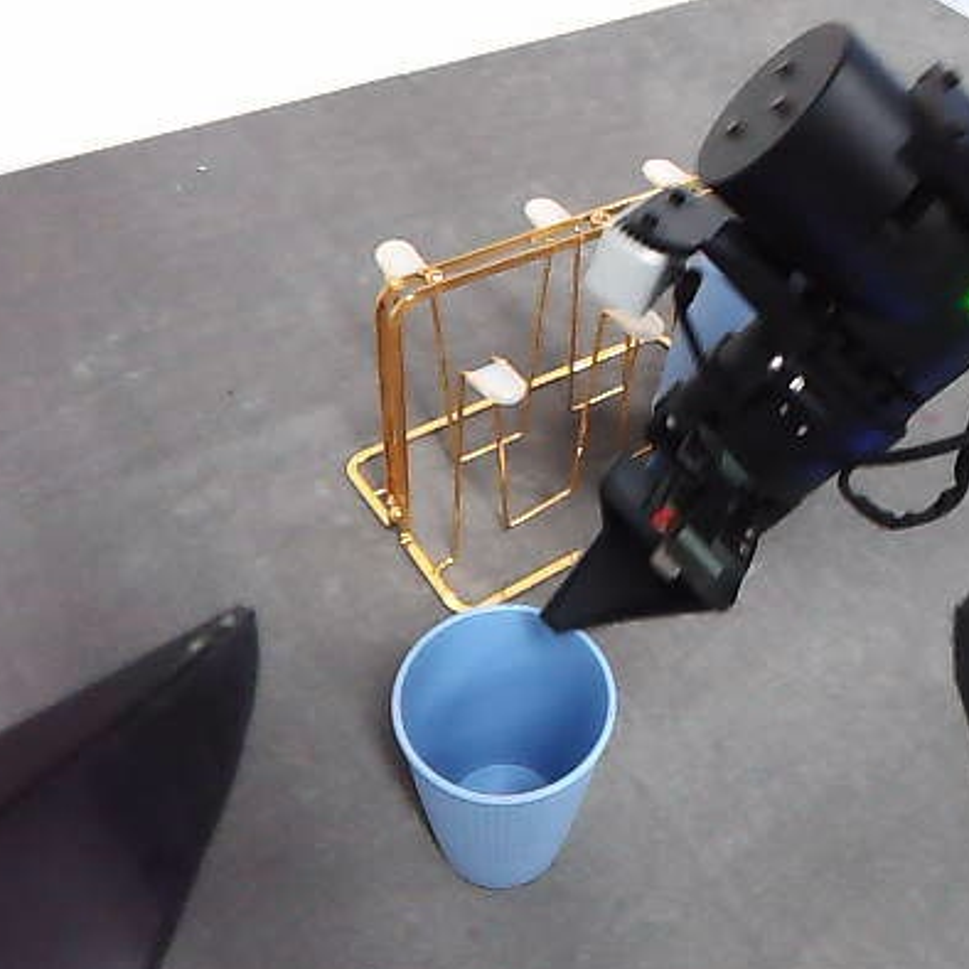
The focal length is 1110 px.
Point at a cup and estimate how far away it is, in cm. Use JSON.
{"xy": [505, 743], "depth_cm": 49.2}
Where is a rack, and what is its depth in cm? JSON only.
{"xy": [520, 389], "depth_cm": 48.6}
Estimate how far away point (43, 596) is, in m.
0.557
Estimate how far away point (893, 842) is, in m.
0.507
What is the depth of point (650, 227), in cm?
37.5
